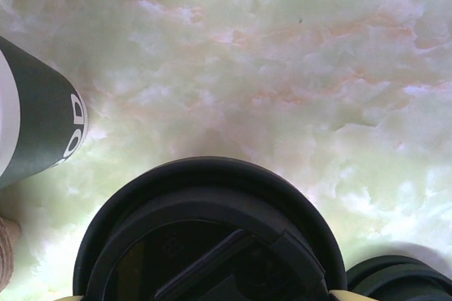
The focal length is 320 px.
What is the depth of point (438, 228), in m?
0.214
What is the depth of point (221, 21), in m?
0.201
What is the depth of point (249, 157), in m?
0.213
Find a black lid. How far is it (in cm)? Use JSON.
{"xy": [206, 287], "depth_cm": 9.4}
